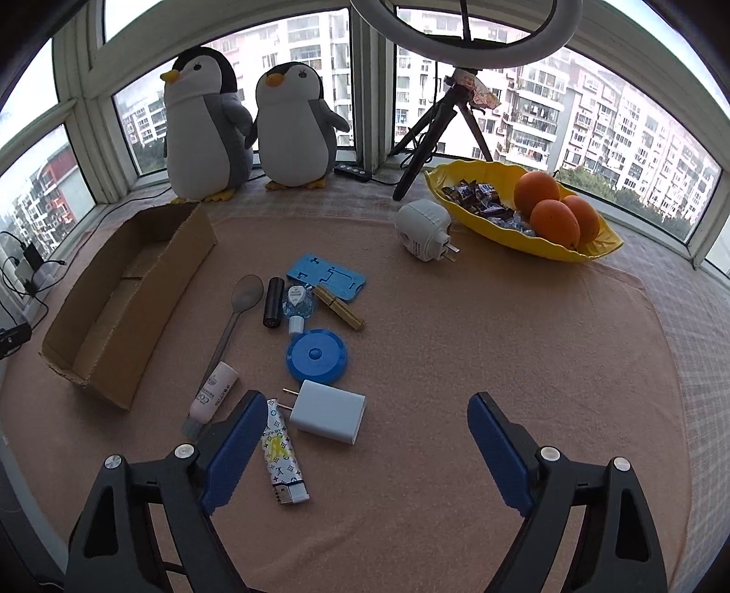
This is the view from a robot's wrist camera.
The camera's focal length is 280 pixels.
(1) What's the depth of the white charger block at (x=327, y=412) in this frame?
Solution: 18.4 centimetres
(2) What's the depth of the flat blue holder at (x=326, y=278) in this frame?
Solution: 28.1 centimetres
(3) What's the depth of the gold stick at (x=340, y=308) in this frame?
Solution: 24.8 centimetres
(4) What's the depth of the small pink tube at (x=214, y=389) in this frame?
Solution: 19.8 centimetres
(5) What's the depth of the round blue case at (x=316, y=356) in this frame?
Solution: 22.1 centimetres
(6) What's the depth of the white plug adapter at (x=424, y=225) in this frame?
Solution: 26.7 centimetres
